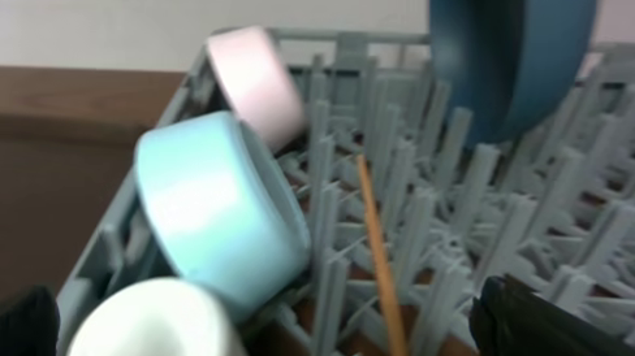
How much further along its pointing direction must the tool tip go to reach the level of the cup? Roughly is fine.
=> 0.04 metres.
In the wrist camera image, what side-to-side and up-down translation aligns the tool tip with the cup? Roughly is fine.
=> Move the gripper 0.04 metres left and 0.05 metres down.
